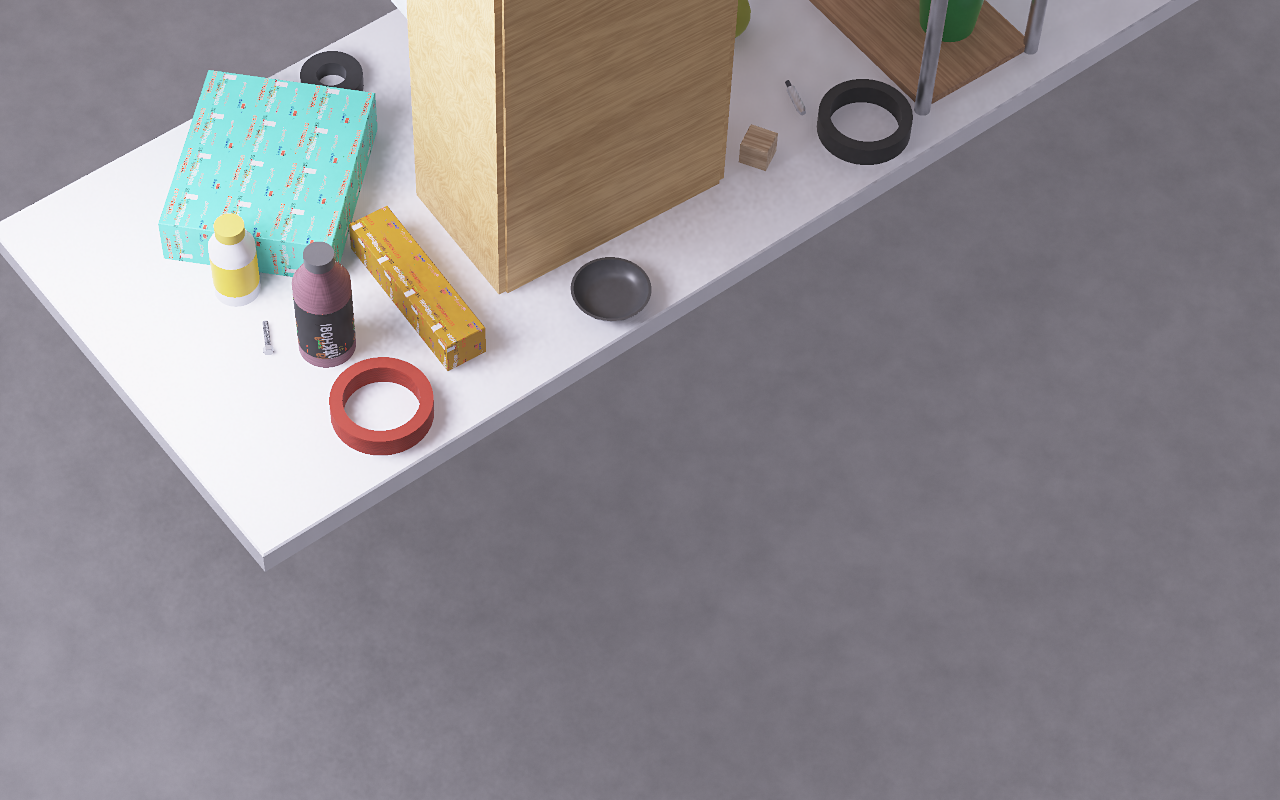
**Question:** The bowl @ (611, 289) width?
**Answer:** The estimated width of the bowl @ (611, 289) is 0.08 m.

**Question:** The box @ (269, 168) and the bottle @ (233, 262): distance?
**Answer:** The segment joining the box @ (269, 168) and the bottle @ (233, 262) has a length of 0.14 m.

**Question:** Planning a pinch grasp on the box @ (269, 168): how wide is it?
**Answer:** From the image, the width of the box @ (269, 168) is estimated at 0.19 m.

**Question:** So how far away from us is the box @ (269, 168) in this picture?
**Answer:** Seen from the camera, the box @ (269, 168) lies at a depth of 2.98 m.

